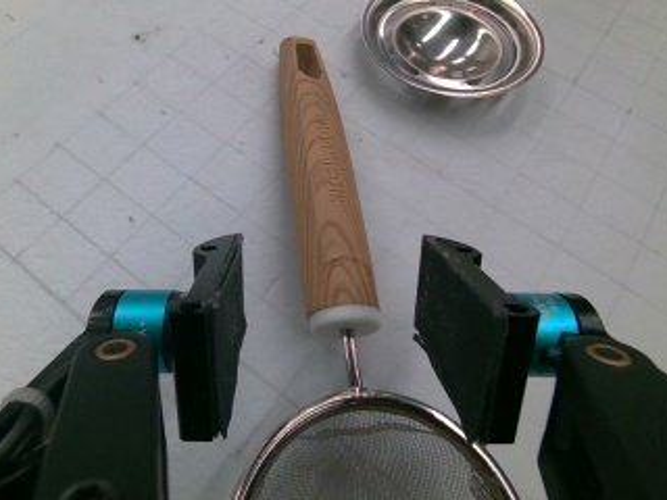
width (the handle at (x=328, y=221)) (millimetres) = 21
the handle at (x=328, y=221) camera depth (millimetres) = 130
